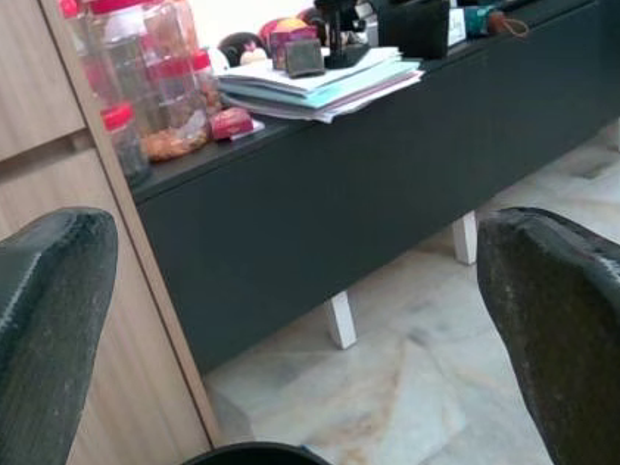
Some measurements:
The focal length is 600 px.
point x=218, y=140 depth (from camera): 0.930 m.
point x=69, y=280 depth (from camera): 0.077 m.
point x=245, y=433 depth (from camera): 1.083 m.
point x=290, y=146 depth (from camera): 0.920 m.
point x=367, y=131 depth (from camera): 0.994 m.
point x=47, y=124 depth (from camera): 0.556 m.
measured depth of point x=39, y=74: 0.537 m.
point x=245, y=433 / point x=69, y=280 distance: 1.068 m.
